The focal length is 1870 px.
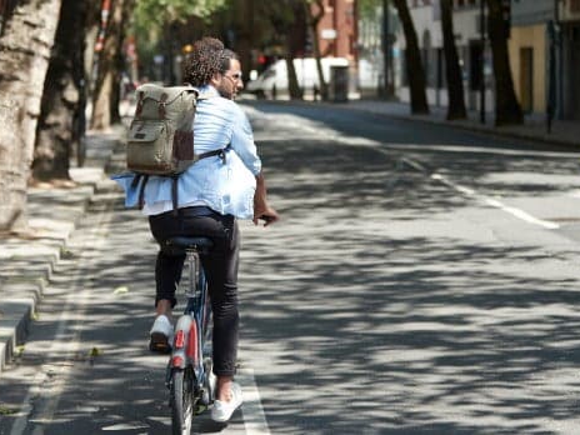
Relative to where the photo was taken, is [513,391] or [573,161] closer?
[513,391]

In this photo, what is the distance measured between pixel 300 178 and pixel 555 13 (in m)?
34.5

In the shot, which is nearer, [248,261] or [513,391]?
[513,391]

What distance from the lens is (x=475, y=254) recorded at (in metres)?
16.0

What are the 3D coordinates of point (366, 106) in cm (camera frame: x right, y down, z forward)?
(326, -469, 7920)

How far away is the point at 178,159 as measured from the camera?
7.64 meters

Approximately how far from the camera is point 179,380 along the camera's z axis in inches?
290

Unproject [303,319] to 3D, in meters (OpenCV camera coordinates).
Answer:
(0.08, 0.66, 12.09)

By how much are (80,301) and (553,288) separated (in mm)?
3402

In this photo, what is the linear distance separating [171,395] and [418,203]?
14.9 metres

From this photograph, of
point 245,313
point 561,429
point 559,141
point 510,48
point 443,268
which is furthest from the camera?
point 510,48

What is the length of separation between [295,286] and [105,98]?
36620 millimetres

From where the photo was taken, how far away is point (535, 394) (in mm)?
8993

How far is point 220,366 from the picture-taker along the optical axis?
807 cm

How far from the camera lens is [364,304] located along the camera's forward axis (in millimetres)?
12795

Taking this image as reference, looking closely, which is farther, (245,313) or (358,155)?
(358,155)

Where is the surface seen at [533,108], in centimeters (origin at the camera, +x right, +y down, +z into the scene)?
(844, -380, 6510)

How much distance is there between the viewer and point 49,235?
58.2ft

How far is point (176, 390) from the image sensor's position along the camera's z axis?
7.36m

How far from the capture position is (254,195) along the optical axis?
7995 mm

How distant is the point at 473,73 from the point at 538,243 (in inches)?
2327

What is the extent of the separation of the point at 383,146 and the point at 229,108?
30.0 metres

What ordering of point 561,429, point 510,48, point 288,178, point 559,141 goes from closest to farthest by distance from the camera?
point 561,429, point 288,178, point 559,141, point 510,48
